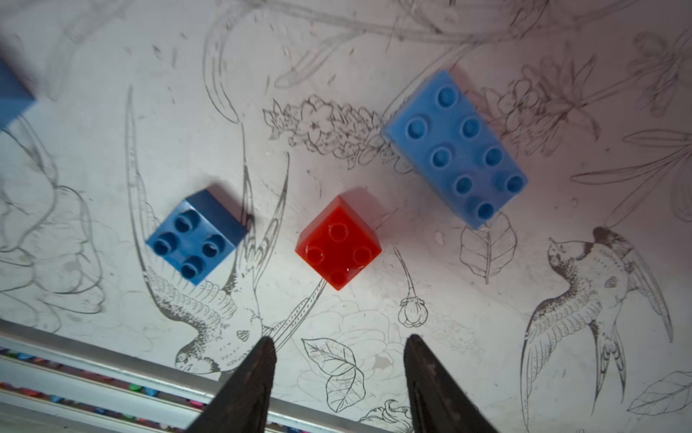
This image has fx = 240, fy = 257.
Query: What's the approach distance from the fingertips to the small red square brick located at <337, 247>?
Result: Roughly 36 mm.
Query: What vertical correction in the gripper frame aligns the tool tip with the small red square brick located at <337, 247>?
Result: Up by 21 mm.
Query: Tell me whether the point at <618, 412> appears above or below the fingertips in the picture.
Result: Below.
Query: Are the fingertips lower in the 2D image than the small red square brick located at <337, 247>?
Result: Yes.
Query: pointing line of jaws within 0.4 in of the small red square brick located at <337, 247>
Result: No
